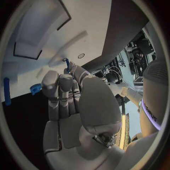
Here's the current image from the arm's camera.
Does the surface at column 103, row 59 lie farther from the camera than the surface at column 72, row 58? Answer: yep
How far apart, point to point, are the surface at column 72, row 57 and the surface at column 103, row 59? Answer in inches. Tell me briefly. Answer: About 10.8 in.
Depth comparison between the surface at column 50, row 50 and the surface at column 97, row 46: which is farther? Answer in a sentence. Answer: The surface at column 97, row 46 is farther.
Estimate the camera's range to the surface at column 58, row 44. Answer in inches. Tell me briefly. Answer: 2.6 in.
How far does the camera sit from the surface at column 46, row 69? Answer in inches. Answer in a sentence. Answer: I'd say 4.2 in.
